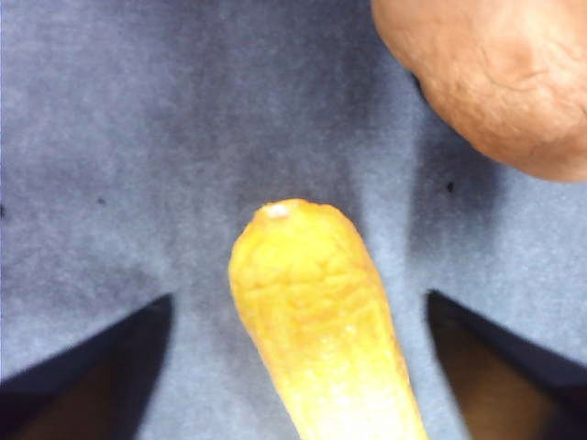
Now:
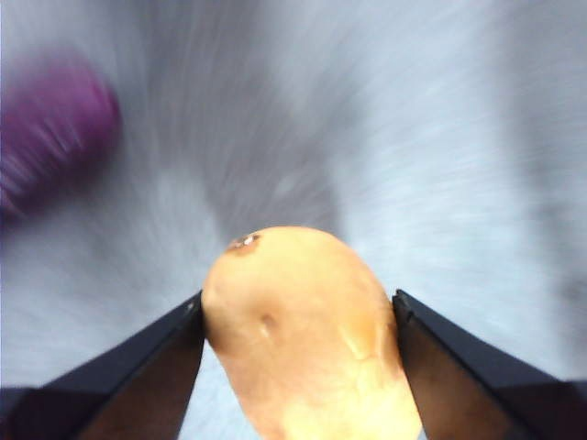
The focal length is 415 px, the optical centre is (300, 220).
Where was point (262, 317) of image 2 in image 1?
moved
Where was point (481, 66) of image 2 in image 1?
out of view
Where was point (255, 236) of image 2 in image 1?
moved
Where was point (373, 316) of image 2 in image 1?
moved
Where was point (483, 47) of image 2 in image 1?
out of view
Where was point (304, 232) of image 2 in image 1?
moved
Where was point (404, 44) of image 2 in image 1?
out of view
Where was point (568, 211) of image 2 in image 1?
out of view
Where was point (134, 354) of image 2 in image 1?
on the gripper
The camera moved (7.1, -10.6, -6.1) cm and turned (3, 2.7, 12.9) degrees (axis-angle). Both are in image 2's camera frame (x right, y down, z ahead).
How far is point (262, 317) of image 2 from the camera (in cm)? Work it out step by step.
In image 1: it moved, so can't triangulate
Estimated depth ≈ 11.4 cm
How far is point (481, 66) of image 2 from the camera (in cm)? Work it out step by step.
In image 1: out of view, so can't triangulate
Estimated depth ≈ 24.1 cm
